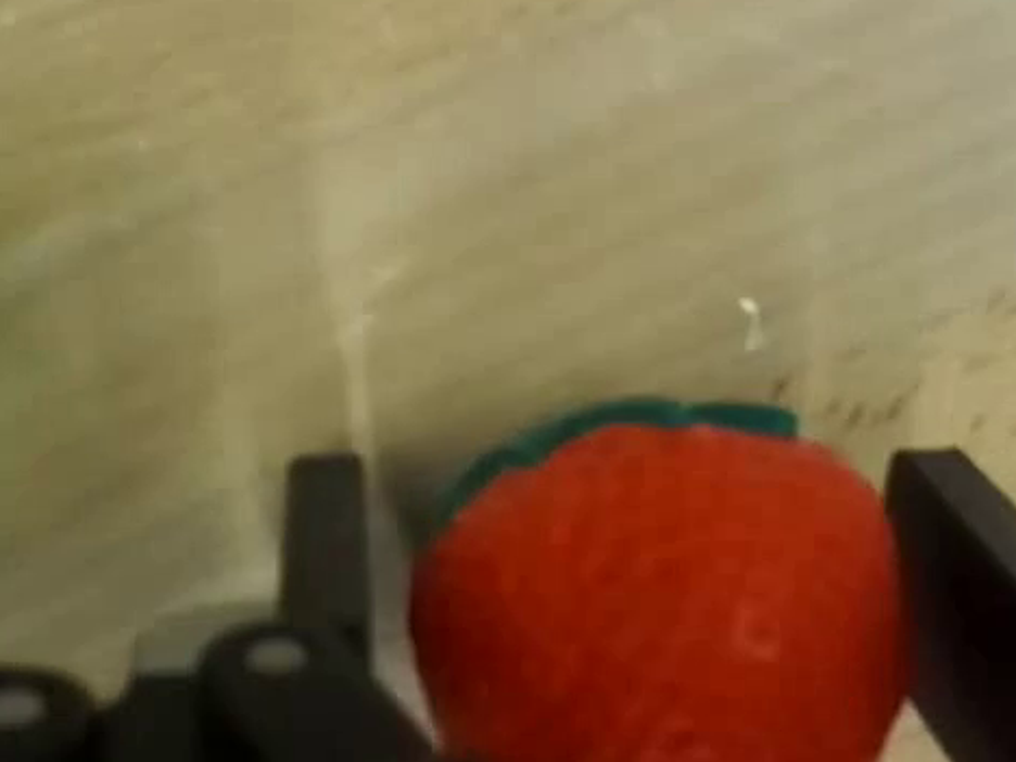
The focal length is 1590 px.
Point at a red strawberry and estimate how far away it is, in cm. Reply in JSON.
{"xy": [669, 680], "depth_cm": 13.2}
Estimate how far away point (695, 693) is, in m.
0.132
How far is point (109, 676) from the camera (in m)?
0.172
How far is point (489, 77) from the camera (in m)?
0.157
